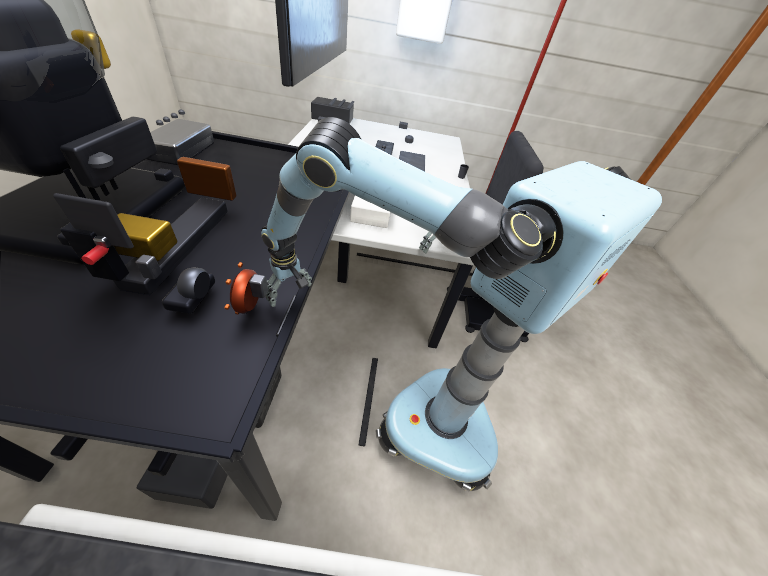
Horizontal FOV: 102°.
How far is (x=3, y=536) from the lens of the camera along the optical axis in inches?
23.35

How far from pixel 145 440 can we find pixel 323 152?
0.654m

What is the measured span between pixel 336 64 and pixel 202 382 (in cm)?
268.2

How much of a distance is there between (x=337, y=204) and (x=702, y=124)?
124.31 inches

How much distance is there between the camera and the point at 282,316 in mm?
916

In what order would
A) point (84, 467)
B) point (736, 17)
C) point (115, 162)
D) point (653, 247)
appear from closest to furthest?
point (115, 162)
point (84, 467)
point (736, 17)
point (653, 247)

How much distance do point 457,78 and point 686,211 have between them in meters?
2.573

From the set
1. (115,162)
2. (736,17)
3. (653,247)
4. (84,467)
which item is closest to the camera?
(115,162)

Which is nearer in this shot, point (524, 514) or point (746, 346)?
point (524, 514)

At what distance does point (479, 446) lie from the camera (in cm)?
132.6

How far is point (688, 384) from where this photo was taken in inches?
80.66

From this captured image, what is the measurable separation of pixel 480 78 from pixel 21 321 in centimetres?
294.8

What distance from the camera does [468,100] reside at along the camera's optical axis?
256.7cm

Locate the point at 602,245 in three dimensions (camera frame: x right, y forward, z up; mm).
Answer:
(373, 529, 73)

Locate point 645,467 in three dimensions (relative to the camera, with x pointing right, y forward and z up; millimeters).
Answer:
(1368, 1619, -939)

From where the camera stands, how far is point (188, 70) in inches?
104.02

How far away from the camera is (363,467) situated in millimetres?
1442

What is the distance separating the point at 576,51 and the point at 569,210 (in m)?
2.599

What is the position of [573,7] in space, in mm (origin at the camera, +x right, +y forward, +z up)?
(1300, 2123, 1924)

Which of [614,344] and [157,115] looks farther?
[157,115]

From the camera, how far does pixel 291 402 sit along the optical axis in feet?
5.289

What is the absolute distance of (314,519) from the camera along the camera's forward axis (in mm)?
1281

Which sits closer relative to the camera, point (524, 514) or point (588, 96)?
point (524, 514)
